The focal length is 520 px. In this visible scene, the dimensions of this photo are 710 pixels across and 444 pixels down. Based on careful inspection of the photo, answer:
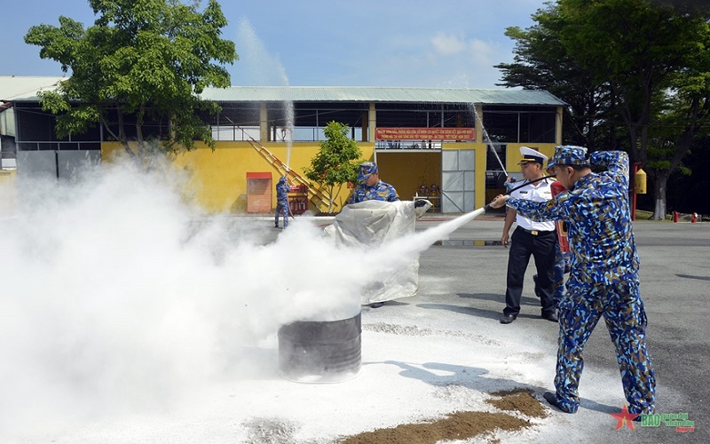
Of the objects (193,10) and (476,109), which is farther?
(476,109)

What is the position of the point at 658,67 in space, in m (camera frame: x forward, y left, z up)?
(28.22, -16.44, 8.40)

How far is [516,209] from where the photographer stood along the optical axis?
411 cm

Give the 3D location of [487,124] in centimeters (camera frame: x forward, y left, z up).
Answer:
(3469, -885, 648)

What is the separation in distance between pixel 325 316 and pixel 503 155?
3000 cm

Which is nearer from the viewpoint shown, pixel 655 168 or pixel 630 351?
pixel 630 351

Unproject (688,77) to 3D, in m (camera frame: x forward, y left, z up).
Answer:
(26.50, -16.98, 7.35)

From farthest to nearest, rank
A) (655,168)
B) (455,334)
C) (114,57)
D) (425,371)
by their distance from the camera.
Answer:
(655,168) > (114,57) > (455,334) > (425,371)

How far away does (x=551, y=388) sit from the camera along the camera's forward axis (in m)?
4.40

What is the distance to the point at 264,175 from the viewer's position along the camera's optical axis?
28.8 m

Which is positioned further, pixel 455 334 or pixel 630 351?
pixel 455 334

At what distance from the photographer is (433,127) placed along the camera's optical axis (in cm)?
3078

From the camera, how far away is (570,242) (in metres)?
3.86

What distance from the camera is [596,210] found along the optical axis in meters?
3.59

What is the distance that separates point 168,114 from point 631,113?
1029 inches

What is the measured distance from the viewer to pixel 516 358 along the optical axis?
16.9 ft

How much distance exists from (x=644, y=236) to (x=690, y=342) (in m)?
13.8

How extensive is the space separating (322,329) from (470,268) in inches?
271

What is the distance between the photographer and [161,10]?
21594mm

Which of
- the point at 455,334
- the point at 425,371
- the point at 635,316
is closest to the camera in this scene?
the point at 635,316

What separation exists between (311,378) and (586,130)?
39129 millimetres

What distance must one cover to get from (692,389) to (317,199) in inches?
1006

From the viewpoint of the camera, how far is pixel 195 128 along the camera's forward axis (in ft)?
80.6
